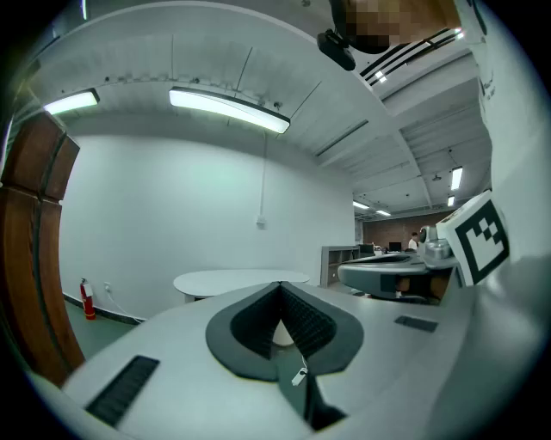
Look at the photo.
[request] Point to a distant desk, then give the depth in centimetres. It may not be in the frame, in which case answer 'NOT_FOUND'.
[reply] [232, 279], 101 cm
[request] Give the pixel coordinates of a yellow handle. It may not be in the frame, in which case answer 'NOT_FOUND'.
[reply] NOT_FOUND
